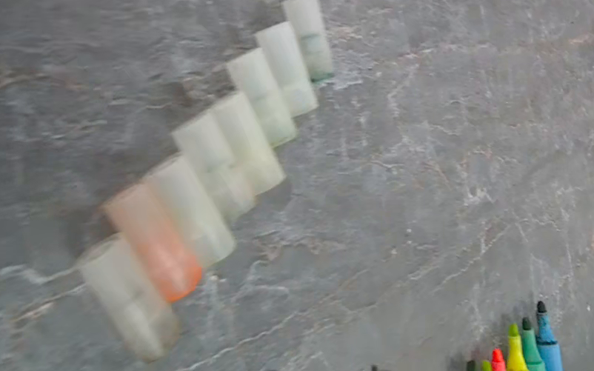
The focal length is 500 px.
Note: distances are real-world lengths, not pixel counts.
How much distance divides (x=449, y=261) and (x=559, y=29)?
255 mm

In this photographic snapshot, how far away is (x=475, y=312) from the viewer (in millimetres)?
303

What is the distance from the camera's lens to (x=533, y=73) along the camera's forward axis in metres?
0.372

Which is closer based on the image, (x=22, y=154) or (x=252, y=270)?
(x=22, y=154)

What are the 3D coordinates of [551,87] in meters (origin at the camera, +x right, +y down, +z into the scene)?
(0.213, -0.077, 0.394)

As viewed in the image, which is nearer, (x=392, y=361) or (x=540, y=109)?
(x=392, y=361)

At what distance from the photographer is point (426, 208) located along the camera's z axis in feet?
0.903

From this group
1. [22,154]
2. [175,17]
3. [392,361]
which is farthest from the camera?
[392,361]

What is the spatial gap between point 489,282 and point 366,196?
12.4cm

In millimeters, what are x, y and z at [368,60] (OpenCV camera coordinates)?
(37, -61, 248)

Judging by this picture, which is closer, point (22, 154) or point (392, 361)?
point (22, 154)

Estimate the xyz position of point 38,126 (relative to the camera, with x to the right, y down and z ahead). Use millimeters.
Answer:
(-76, -17, 152)

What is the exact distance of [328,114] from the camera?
0.229m

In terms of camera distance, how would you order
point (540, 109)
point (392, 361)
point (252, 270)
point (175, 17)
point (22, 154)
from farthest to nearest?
1. point (540, 109)
2. point (392, 361)
3. point (252, 270)
4. point (175, 17)
5. point (22, 154)

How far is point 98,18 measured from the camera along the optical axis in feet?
0.532

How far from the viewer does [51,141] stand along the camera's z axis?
0.154m

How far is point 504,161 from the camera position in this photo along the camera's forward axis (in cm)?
33.6

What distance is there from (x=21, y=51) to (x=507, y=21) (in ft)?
1.051

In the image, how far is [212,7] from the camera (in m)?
0.190

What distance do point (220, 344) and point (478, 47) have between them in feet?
0.790

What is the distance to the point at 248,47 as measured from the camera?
0.200 m

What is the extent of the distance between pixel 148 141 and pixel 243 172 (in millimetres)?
34

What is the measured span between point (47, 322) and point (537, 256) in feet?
1.055
